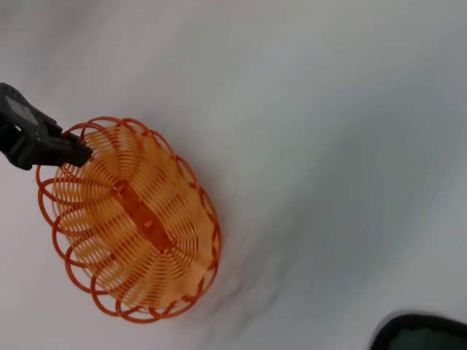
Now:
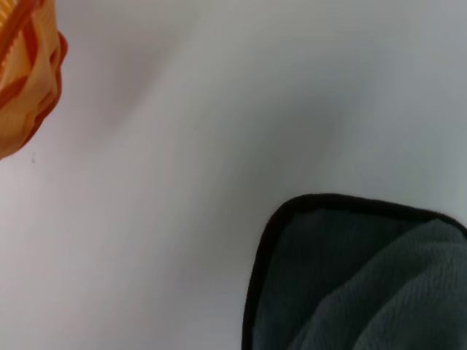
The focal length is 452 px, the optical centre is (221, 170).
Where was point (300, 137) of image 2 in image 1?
[403, 266]
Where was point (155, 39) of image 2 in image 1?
[286, 174]
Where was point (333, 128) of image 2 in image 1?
[430, 262]
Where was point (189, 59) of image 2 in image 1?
[313, 193]
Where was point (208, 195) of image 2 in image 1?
[323, 306]
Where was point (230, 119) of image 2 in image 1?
[344, 245]
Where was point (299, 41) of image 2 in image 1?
[405, 188]
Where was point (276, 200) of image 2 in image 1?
[380, 316]
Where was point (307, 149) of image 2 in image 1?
[408, 277]
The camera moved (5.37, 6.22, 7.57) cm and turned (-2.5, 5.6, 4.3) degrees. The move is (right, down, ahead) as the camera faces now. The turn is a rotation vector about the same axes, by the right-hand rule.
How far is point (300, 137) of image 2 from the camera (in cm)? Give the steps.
Same point in image 1: (403, 266)
Lens distortion: small
With the camera's turn undone = (403, 266) rotated by (2.5, -5.6, -4.3) degrees = (358, 231)
Disparity in y = 231 - 137 = 94 px
Pixels from centre = 231 - 170 = 61 px
Depth = (focal length * move down - pixels from centre * move ahead) / disparity = (452 * 6.22 - 61 * 7.57) / 94 = (2811.44 - 461.77) / 94 = 2349.67 / 94 = 25.0 cm
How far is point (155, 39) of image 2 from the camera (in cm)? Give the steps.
Same point in image 1: (286, 174)
Lens distortion: small
With the camera's turn undone = (286, 174) rotated by (2.5, -5.6, -4.3) degrees = (241, 151)
Disparity in y = 151 - 39 = 112 px
Pixels from centre = 151 - 170 = -19 px
Depth = (focal length * move down - pixels from centre * move ahead) / disparity = (452 * 6.22 - (-19) * 7.57) / 112 = (2811.44 - (-143.83)) / 112 = 2955.27 / 112 = 26.4 cm
